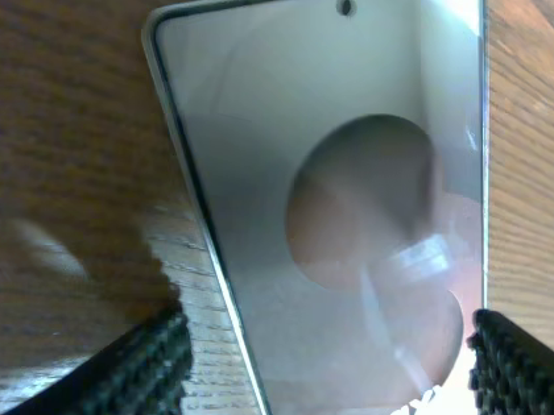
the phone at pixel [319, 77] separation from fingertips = 6 cm.
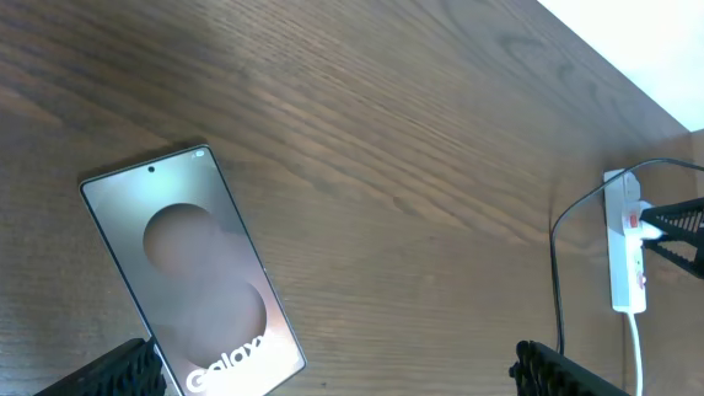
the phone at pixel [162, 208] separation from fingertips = 18 cm.
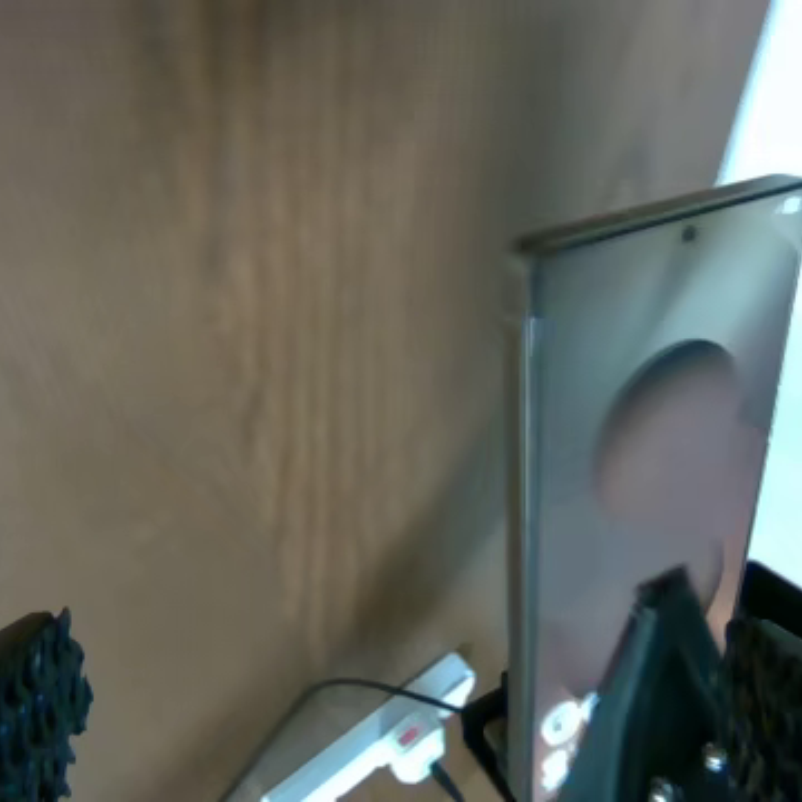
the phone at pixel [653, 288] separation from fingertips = 8 cm.
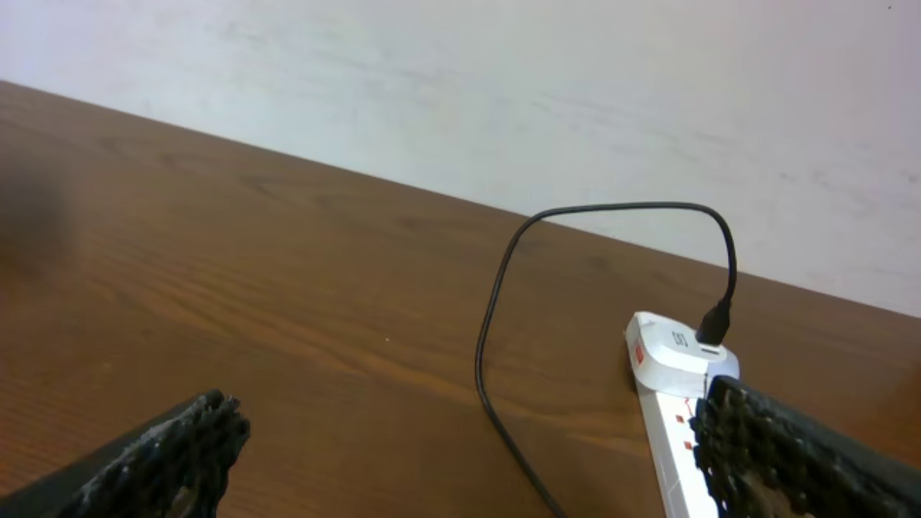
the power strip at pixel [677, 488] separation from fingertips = 25 cm.
